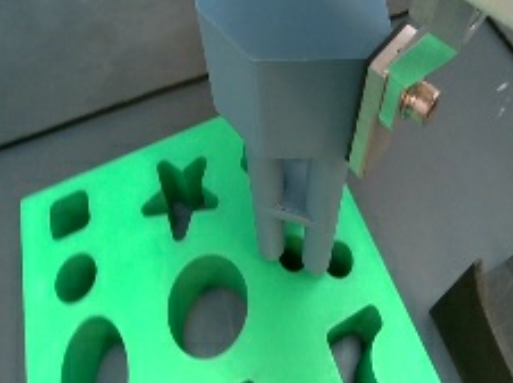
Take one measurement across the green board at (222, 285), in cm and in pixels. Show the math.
Real size ≈ 25.1 cm
Opposite edges: (26, 285), (391, 285)
Size in the image = 391 − 26 = 365 px
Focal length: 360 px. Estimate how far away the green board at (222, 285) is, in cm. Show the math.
Depth = focal length × real size / size in the image = 360 × 25.1 / 365 = 24.8 cm
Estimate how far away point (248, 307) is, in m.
0.238
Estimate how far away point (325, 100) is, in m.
0.129
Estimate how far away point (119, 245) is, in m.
0.254
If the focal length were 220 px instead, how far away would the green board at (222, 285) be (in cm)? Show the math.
Depth = focal length × real size / size in the image = 220 × 25.1 / 365 = 15.1 cm
